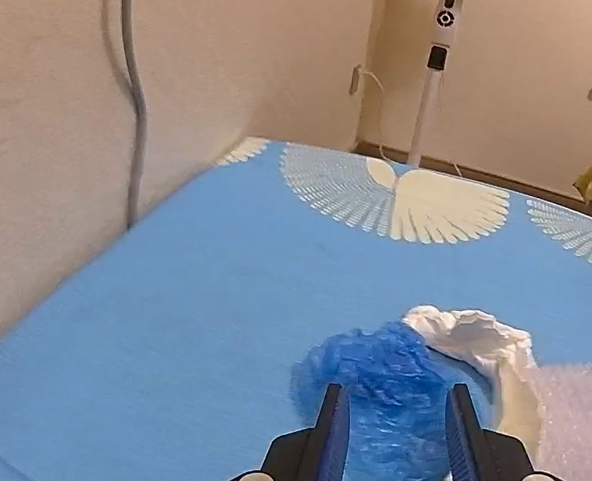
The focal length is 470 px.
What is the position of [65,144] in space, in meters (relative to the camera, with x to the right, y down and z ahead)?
(-0.158, -0.065, 0.283)

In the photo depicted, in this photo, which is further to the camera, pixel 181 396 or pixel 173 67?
pixel 173 67

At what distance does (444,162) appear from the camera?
151.9 cm

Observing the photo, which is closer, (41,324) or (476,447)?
(476,447)

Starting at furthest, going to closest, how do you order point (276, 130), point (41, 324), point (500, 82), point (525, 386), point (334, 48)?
point (500, 82) → point (334, 48) → point (276, 130) → point (41, 324) → point (525, 386)

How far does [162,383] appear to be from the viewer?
23.7cm

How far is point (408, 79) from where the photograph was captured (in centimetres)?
145.1

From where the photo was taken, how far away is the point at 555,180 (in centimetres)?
144.8

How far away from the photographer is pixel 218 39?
44.6 cm

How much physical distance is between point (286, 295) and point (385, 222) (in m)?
0.161

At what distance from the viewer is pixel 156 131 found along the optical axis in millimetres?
392

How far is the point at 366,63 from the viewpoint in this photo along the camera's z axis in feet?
4.468

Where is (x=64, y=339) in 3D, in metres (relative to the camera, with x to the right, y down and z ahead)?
(-0.143, 0.054, 0.253)

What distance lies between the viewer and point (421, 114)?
4.274ft

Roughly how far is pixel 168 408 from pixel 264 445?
0.054 metres

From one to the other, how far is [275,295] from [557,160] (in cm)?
145.8

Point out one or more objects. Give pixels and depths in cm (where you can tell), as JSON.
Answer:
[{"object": "crumpled blue plastic bag", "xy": [377, 378], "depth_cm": 22.8}, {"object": "hanging cable", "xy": [128, 14]}, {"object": "blue mat", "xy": [97, 393], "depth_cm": 22.4}]

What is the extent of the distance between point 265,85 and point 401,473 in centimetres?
54.4
